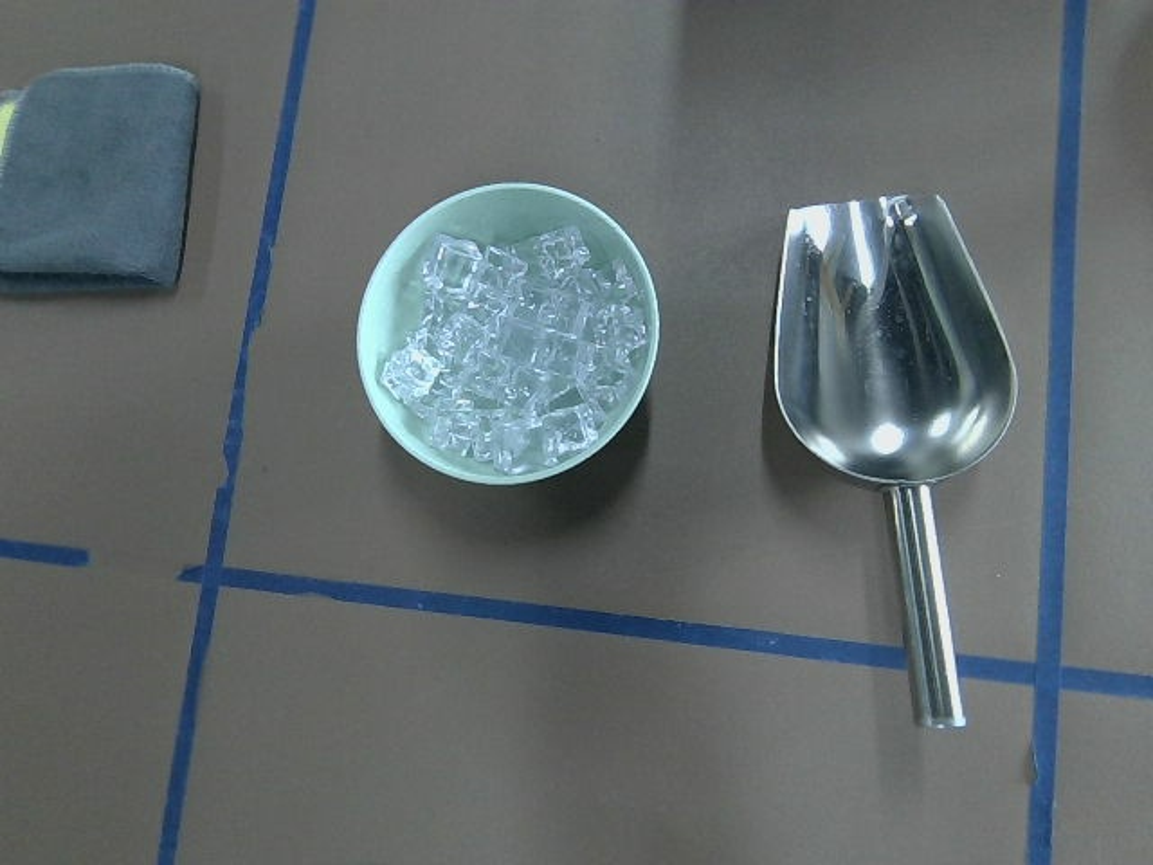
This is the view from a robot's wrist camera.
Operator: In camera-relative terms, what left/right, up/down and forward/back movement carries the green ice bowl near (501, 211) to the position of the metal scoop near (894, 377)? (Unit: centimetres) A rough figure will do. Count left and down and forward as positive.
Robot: -17, +8, -2
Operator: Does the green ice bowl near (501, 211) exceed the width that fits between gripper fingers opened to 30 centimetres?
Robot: no
